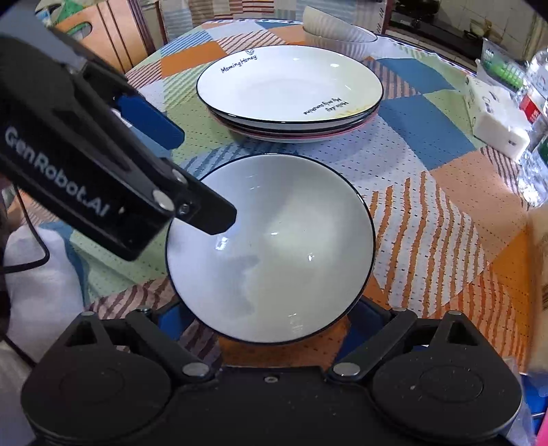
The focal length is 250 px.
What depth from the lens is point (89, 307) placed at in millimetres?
175

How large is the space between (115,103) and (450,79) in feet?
1.805

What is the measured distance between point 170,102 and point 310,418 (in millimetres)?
386

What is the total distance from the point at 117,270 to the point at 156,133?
116 mm

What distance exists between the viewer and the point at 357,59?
0.982ft

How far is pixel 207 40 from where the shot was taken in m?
0.427

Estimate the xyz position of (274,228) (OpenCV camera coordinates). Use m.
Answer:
(0.002, -0.007, 0.161)

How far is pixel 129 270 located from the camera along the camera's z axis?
186 mm

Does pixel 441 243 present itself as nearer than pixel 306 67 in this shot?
Yes

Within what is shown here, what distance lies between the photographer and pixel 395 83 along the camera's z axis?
311 millimetres

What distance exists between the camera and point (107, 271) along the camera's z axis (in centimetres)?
18.7

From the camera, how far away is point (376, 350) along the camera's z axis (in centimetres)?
6.4

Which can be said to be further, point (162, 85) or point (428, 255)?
point (162, 85)

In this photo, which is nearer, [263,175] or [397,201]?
[263,175]

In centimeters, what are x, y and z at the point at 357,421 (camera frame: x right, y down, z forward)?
(1.8, 3.7, 4.1)

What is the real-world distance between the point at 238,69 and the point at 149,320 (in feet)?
1.026

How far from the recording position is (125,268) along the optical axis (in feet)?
0.615
